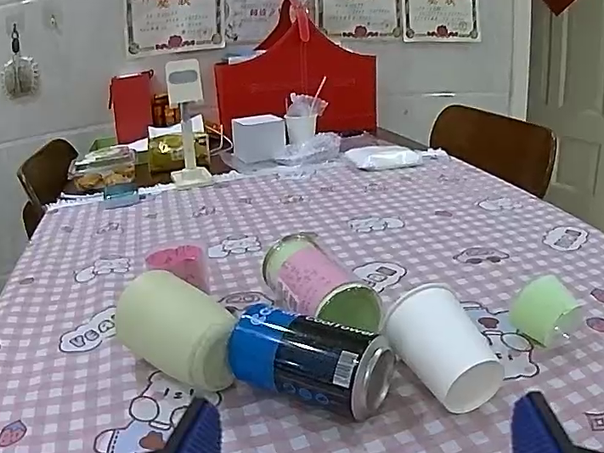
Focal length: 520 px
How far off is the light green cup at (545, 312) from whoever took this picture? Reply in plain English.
Looking through the camera, the light green cup at (545, 312) is about 438 millimeters away.
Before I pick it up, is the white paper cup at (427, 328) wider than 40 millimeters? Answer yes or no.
yes
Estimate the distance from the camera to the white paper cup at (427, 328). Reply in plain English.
The camera's distance to the white paper cup at (427, 328) comes out to 393 millimeters.
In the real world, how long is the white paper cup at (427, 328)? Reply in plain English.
Measured end to end, the white paper cup at (427, 328) is approximately 105 millimeters.
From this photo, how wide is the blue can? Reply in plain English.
To fit around the blue can, the fingers should spread 58 millimeters.
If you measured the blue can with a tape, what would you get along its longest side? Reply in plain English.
The longest side of the blue can is approximately 125 millimeters.
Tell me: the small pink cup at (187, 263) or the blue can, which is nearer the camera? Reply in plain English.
Of the small pink cup at (187, 263) and the blue can, the one in front from the camera's view is the blue can.
